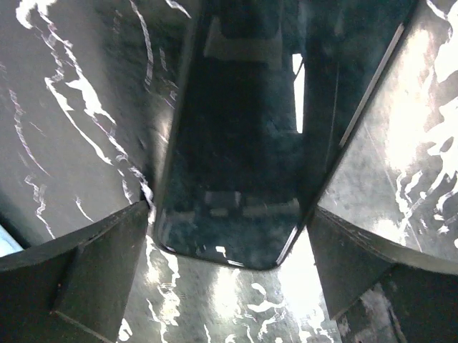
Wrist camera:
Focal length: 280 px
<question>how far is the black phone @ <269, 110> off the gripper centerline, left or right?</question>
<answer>Right: 19 millimetres.</answer>
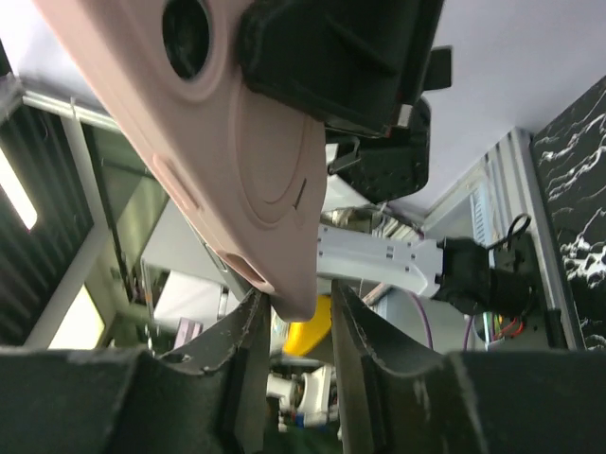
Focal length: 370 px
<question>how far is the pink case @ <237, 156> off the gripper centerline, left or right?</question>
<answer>Left: 14 millimetres.</answer>
